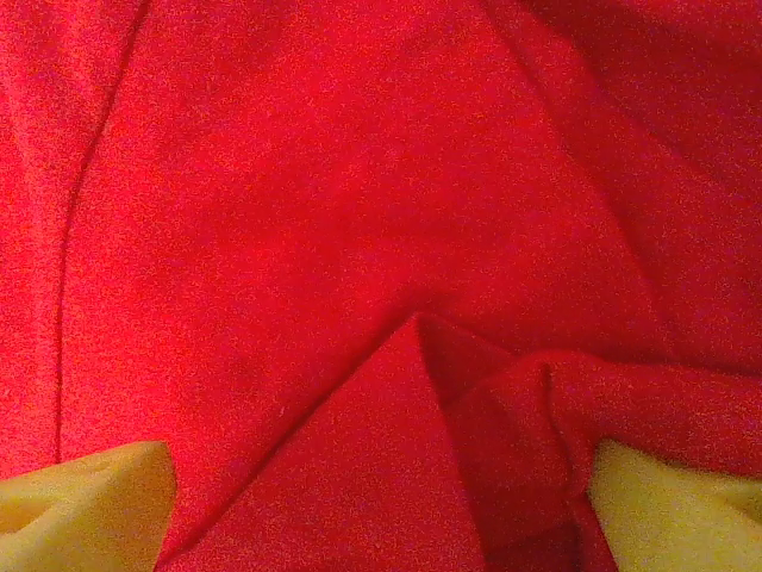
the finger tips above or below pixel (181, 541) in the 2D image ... above
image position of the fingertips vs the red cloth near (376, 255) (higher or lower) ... lower
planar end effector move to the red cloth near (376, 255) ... 0.1 centimetres to the left / 3.4 centimetres up
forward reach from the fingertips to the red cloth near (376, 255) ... 2.6 centimetres
